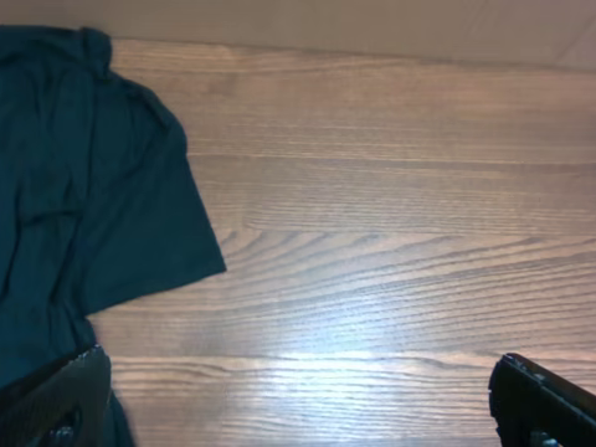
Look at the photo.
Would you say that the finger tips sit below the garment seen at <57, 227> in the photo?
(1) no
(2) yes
(2) yes
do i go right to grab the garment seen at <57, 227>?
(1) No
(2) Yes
(1) No
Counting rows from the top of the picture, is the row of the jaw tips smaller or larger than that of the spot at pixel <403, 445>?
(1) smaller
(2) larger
(1) smaller
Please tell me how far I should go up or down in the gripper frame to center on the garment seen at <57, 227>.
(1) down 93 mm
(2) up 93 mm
(1) down 93 mm
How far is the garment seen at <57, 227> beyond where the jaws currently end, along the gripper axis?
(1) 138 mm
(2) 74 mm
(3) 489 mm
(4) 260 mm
(4) 260 mm
